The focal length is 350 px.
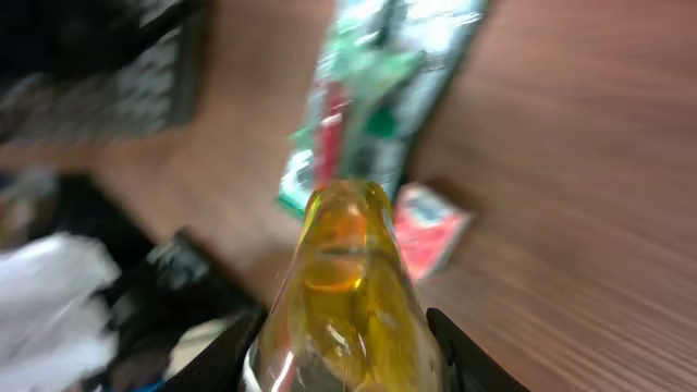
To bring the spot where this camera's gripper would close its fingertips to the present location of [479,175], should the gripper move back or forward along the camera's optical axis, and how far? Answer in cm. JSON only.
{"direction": "forward", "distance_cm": 19.0}

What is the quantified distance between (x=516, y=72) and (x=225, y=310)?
42.3 cm

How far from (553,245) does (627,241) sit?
4.3cm

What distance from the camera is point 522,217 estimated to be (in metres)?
0.269

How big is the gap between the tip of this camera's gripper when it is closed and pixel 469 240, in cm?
22.5

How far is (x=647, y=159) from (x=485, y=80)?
11.9 centimetres

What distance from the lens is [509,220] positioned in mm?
274

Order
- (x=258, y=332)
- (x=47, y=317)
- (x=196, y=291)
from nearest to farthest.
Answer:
1. (x=258, y=332)
2. (x=47, y=317)
3. (x=196, y=291)

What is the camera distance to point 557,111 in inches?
9.77

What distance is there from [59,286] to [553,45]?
1.691 ft

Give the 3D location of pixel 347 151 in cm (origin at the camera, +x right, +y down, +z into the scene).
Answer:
(0.3, -3.9, 32.0)

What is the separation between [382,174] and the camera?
31.5 centimetres

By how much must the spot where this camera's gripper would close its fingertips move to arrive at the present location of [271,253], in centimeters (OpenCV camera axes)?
(-9.3, 3.8, 35.4)

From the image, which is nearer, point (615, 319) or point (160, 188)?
point (615, 319)

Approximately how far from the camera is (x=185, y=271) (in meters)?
0.532

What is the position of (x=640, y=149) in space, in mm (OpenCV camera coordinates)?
(189, -29, 223)

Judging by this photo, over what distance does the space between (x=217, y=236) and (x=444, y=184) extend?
35.6 cm

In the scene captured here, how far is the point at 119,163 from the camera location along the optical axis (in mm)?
710

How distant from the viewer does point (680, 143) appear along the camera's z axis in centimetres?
21.2

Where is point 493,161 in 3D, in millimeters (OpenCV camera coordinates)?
(117, -27, 277)

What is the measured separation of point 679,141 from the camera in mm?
212

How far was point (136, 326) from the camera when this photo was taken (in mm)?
367

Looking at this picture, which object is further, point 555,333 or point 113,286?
point 113,286

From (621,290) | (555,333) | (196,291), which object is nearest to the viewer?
(621,290)

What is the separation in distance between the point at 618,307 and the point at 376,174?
0.202 m

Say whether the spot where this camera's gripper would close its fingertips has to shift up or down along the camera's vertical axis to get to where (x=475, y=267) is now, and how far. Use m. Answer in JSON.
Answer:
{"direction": "down", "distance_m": 0.025}
